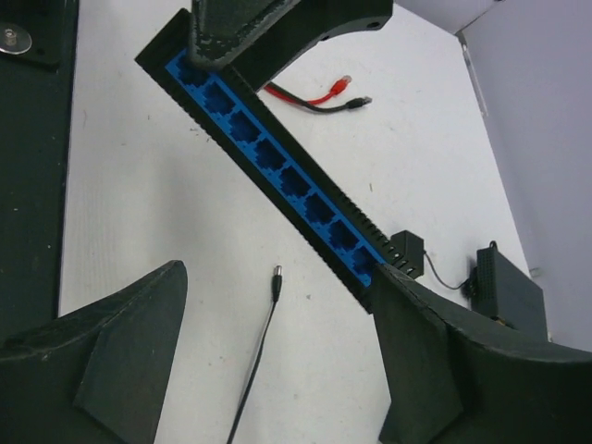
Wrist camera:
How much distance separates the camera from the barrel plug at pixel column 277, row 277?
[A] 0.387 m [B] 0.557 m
[A]
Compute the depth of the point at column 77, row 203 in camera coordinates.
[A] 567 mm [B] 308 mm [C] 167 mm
[B]
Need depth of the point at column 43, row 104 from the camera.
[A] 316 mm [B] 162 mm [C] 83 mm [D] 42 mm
[A]
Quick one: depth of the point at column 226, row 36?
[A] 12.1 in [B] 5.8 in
[B]
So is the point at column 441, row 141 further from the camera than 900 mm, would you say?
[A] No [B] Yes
[A]
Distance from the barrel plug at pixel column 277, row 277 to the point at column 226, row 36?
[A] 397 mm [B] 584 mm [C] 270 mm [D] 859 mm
[C]
